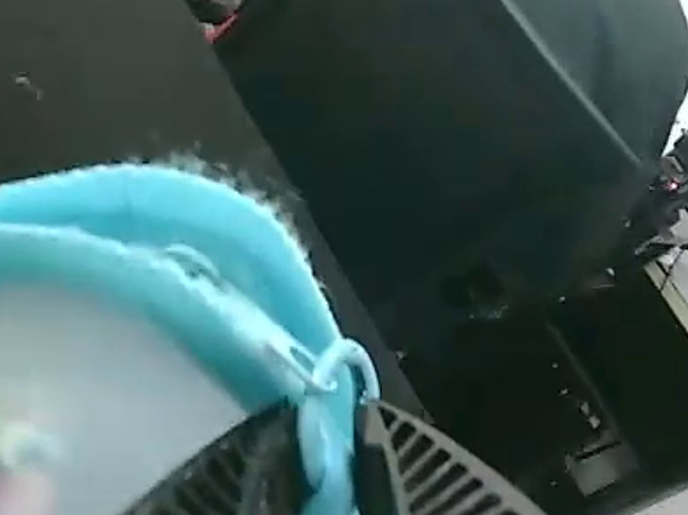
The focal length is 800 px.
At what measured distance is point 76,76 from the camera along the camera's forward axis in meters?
0.502

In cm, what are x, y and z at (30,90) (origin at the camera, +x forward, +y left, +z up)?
(46.5, 17.6, 9.4)

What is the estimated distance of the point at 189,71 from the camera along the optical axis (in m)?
0.599

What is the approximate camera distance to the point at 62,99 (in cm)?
48.0

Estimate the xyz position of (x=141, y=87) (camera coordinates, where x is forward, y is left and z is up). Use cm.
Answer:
(54.2, 13.3, 11.3)

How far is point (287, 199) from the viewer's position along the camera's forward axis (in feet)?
1.915

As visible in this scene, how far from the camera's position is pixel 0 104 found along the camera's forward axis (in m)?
0.442

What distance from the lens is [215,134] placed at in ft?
1.868

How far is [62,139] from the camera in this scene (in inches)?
18.03

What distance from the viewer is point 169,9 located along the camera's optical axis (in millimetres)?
633

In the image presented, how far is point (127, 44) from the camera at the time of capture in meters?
0.563
